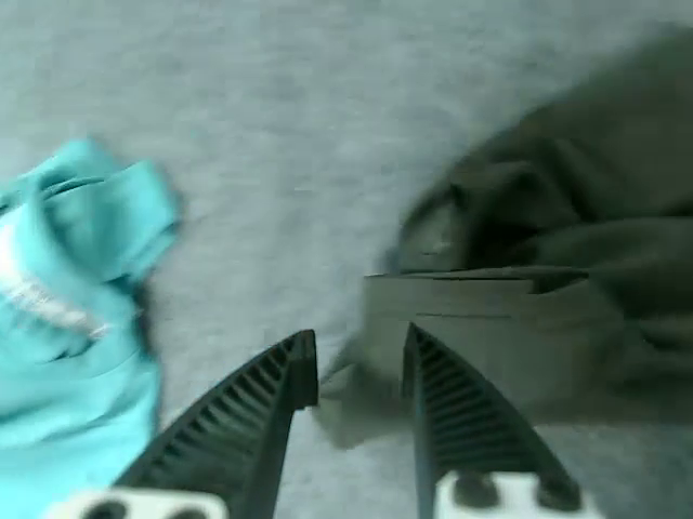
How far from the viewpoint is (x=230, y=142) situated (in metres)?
0.289

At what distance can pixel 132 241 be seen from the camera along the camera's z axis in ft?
0.918

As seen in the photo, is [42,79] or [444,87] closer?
[444,87]

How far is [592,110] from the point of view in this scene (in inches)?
9.95

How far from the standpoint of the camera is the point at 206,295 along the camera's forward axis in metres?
0.287

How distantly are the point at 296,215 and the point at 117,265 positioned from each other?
0.342 feet

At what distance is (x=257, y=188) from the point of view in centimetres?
28.4

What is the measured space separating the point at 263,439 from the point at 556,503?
0.050m

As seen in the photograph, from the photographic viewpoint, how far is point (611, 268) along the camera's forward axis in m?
0.218

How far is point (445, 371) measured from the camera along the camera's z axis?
0.374ft

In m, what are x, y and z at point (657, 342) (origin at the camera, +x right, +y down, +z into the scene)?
(0.139, 0.036, 0.218)

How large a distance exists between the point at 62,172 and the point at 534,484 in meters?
0.315

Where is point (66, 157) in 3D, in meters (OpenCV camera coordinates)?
(-0.171, -0.064, 0.302)

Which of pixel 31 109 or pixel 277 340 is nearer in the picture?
pixel 277 340

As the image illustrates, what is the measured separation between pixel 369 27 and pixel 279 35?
0.053 meters

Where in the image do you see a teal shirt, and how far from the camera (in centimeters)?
(75,293), 25.9 centimeters

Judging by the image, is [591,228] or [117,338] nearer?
[591,228]

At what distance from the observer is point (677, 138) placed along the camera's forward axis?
0.245 meters
